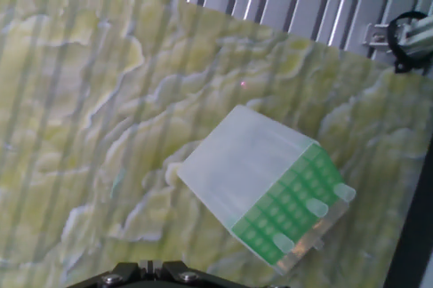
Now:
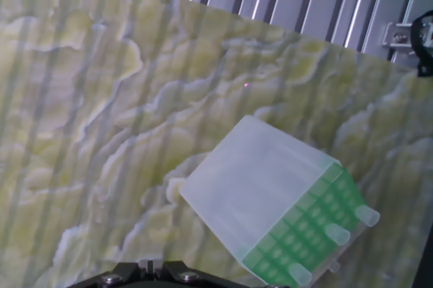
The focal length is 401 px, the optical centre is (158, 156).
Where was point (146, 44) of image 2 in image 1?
[147, 41]
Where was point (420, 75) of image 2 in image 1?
[397, 71]
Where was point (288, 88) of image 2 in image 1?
[277, 82]
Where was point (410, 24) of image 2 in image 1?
[387, 25]
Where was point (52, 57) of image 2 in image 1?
[62, 52]
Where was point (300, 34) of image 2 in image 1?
[287, 33]
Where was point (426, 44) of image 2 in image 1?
[401, 42]
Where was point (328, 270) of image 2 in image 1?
[313, 248]
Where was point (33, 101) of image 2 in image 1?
[44, 91]
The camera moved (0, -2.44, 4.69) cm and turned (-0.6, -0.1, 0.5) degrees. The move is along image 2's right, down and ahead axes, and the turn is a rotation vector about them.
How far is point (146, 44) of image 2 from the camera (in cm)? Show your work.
Match in image 1: (147, 41)
Lens distortion: small
Corrected for the turn = (147, 41) rotated by (0.6, 0.1, -0.5) degrees = (147, 37)
Parallax in y = 37 − 44 = -7 px, too small to triangulate
Depth by eye ≈ 49.0 cm
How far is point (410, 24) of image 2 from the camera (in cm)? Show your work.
Match in image 1: (387, 25)
Lens distortion: small
Corrected for the turn = (387, 25) rotated by (0.6, 0.1, -0.5) degrees = (388, 18)
Parallax in x = 388 − 410 = -22 px
Pixels from centre = 388 − 158 = 230 px
Depth = (focal length × move right − pixels from centre × move ahead) ÷ parallax = (401 × 0 − 230 × 4.69) ÷ (-22) = (0 − 1078.7) ÷ (-22) = -1078.7 ÷ (-22) = 49.0 cm
